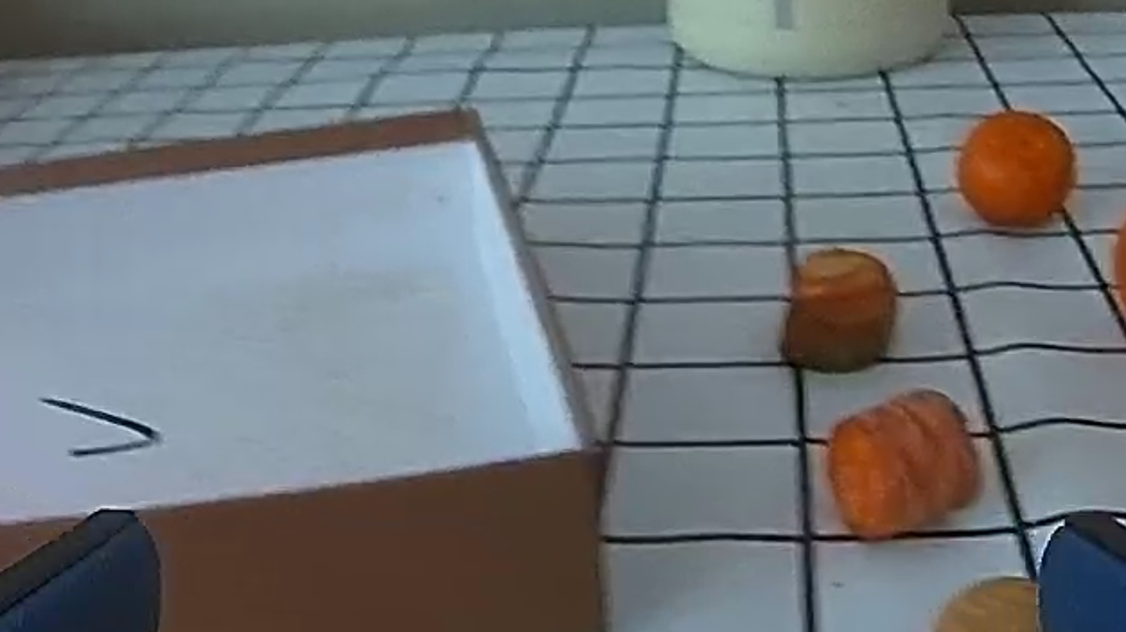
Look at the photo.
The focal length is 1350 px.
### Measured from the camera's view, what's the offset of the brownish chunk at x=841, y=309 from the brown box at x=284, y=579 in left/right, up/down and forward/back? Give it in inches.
right by 4.7 in; up by 1.6 in; forward by 4.4 in

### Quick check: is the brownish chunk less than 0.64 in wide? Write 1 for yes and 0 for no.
0

